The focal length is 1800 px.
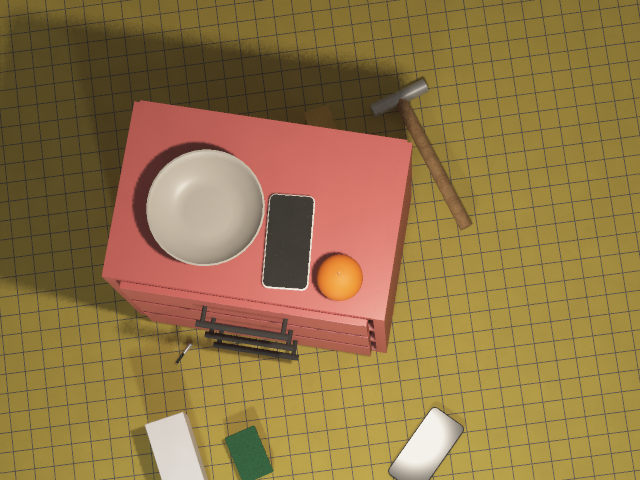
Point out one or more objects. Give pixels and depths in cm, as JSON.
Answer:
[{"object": "bowl", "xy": [205, 207], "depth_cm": 287.6}, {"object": "phone", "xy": [426, 447], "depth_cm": 322.4}]

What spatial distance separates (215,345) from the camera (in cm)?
319.7

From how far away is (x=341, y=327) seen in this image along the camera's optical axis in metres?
2.914

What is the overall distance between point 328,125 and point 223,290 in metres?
0.555

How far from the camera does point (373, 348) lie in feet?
10.663

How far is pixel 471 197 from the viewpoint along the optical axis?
331.0 cm

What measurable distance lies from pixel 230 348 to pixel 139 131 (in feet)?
1.594

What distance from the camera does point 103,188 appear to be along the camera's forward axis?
334.4 centimetres

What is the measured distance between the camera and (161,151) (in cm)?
290.0

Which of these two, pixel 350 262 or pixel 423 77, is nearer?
pixel 350 262

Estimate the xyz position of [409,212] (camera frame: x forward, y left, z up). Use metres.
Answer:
(3.310, -0.164, 0.051)

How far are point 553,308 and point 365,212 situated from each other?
0.558 metres

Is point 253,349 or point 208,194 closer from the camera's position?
point 208,194

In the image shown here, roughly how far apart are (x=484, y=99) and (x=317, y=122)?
31.6cm

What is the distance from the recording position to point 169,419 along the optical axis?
3.182 meters

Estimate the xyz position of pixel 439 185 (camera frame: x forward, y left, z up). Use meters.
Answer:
(3.295, -0.219, 0.100)

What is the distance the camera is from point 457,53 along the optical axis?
3.360m
